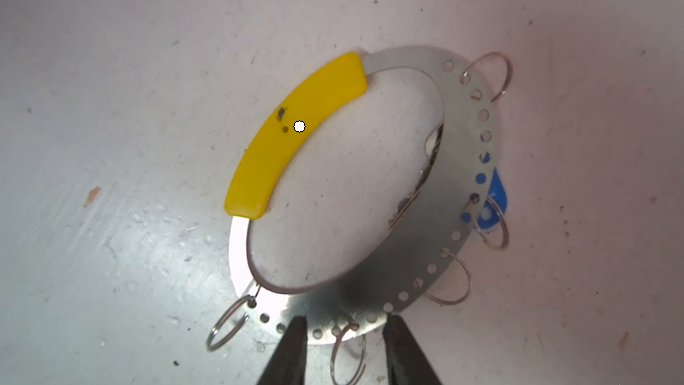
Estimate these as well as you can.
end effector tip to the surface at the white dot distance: 7.5 cm.
